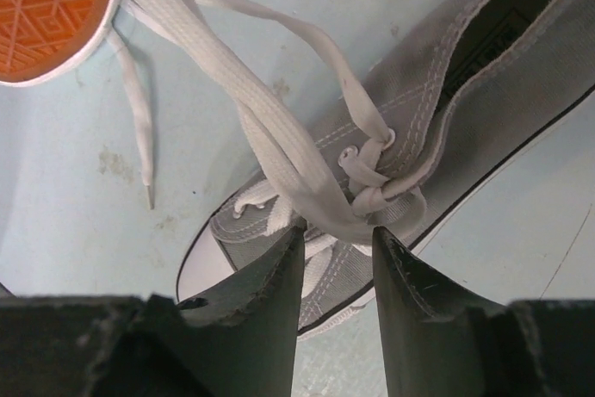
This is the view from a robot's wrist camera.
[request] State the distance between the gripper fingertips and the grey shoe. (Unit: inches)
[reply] 3.7
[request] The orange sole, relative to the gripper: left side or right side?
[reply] left
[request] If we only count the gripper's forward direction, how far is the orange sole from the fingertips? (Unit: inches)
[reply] 5.8
